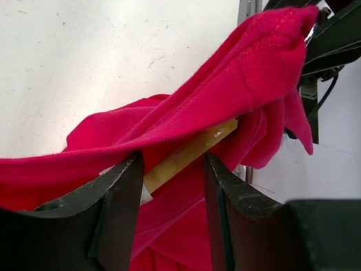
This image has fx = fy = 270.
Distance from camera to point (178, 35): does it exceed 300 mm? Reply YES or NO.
YES

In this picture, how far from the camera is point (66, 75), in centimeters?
Roughly 42.1 cm

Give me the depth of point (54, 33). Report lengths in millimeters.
Roughly 438 mm

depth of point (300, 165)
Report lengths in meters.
Roughly 0.447 m

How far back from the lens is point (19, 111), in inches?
Roughly 15.5 in

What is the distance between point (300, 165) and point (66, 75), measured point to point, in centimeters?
Roughly 40.6 cm

